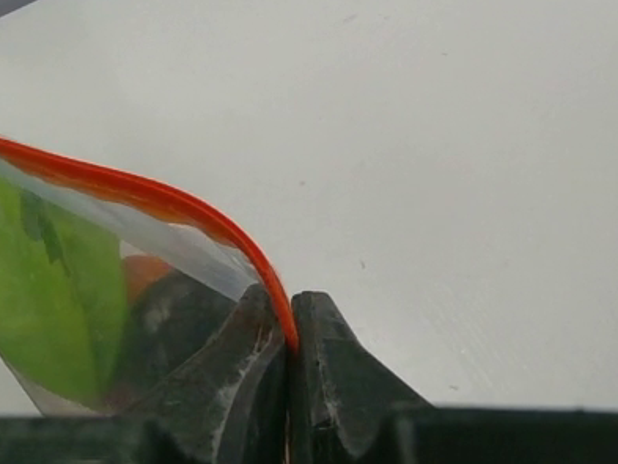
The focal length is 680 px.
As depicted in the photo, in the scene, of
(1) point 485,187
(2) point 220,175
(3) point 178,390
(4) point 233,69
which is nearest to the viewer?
(3) point 178,390

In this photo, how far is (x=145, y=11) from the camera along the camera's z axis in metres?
0.70

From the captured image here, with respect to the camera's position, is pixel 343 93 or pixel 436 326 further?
pixel 343 93

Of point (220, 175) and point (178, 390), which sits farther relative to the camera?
point (220, 175)

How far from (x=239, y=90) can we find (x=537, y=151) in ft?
0.86

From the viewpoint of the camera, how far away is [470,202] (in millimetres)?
496

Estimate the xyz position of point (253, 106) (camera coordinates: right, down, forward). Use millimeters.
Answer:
(-48, -111, 593)

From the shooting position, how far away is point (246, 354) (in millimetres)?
100

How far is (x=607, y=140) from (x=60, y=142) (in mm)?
462

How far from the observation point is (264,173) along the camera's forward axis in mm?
547

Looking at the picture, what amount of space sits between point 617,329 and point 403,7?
357 millimetres

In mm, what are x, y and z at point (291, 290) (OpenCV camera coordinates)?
(-12, 41, 481)

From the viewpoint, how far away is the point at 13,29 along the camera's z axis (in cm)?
72.8

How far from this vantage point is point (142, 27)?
2.247 feet

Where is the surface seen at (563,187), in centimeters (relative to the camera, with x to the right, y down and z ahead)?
(18.4, -3.2, 49.0)

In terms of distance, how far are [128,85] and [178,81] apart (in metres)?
0.05

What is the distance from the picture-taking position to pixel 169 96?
0.62m

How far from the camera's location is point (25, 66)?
684 millimetres

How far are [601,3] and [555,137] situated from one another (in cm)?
16.1

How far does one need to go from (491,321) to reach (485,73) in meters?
0.23

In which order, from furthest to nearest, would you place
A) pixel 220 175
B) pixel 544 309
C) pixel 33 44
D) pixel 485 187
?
pixel 33 44
pixel 220 175
pixel 485 187
pixel 544 309

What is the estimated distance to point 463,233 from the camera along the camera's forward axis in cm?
48.3

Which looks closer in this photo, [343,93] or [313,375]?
[313,375]
